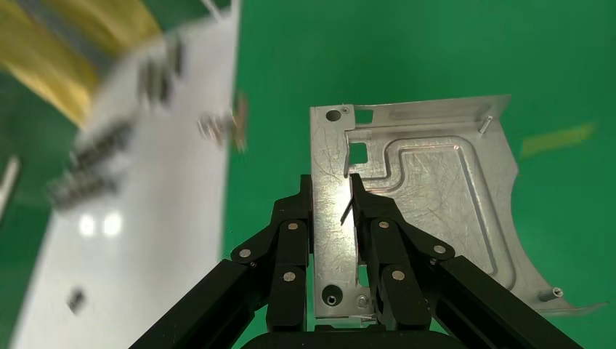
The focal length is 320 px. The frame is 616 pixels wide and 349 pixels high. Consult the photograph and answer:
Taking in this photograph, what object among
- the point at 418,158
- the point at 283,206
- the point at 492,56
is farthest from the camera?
the point at 492,56

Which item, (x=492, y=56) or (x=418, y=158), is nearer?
(x=418, y=158)

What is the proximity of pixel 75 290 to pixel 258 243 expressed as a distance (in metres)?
0.35

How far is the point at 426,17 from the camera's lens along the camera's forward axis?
329 millimetres

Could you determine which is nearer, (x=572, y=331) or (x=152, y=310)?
(x=572, y=331)

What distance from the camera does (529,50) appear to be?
0.28 meters

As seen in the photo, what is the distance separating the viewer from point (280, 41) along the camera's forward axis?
0.39m

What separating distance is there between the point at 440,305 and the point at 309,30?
35.2 cm

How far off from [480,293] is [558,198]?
0.20 metres

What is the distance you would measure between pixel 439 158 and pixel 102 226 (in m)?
0.37

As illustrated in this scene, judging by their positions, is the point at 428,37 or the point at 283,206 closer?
the point at 283,206

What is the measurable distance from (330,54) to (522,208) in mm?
240

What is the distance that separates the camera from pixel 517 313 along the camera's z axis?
0.266 feet

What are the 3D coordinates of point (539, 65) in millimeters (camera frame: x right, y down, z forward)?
(201, -99, 272)

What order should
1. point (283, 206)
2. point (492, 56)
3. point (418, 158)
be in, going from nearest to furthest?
point (283, 206) → point (418, 158) → point (492, 56)

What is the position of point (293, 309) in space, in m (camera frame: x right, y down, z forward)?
(-0.004, 0.035, 0.085)

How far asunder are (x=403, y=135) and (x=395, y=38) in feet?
0.60

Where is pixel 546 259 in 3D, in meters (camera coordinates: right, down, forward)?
(0.165, 0.056, 0.217)

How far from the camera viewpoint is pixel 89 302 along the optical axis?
33.1 centimetres

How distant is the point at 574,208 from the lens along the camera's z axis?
0.22m

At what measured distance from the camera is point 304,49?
1.205 feet

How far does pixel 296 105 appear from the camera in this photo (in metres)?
0.34

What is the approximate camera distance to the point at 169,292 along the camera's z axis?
0.30m
